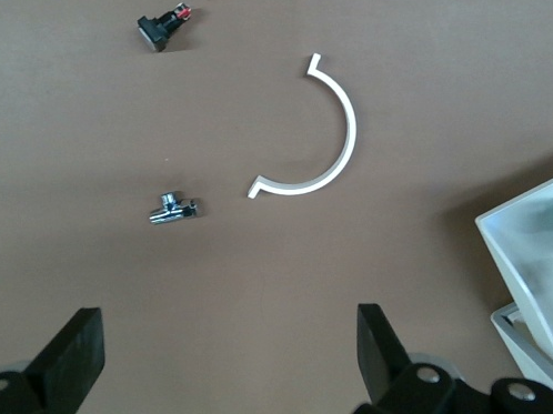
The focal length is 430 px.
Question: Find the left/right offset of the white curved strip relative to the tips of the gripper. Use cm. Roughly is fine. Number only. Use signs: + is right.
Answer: 12

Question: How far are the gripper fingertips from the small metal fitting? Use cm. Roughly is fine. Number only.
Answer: 40

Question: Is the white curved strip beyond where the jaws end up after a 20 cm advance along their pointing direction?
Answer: yes

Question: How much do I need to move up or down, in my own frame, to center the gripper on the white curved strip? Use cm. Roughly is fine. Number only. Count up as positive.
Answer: 6

